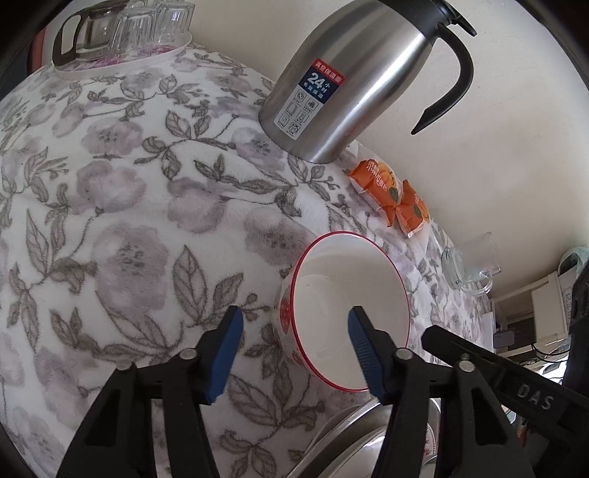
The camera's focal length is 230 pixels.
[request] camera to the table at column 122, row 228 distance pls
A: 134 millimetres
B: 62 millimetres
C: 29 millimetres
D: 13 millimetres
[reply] A
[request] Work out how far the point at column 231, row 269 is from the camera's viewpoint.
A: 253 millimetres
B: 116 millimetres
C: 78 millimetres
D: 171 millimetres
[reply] D
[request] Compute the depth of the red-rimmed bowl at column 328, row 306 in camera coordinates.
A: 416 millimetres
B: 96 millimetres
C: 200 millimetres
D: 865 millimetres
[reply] C
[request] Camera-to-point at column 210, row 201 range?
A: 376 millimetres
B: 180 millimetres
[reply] B
